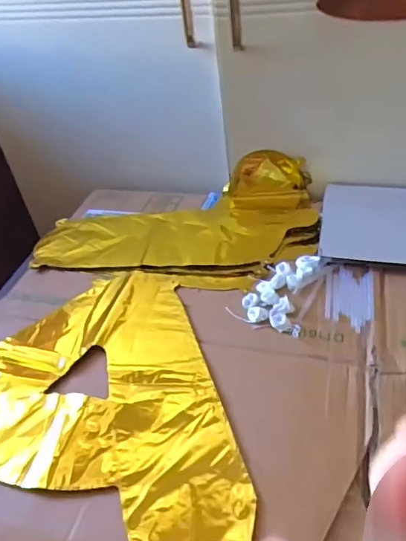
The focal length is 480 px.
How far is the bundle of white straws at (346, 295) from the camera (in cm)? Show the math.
Edge pixels: (355, 271), (356, 331)
Real size ≈ 7.3 cm
Size in the image = √((356 - 355)² + (331 - 271)²) = 60 px
Depth = focal length · real size / size in the image = 480 · 7.3 / 60 = 58.4 cm
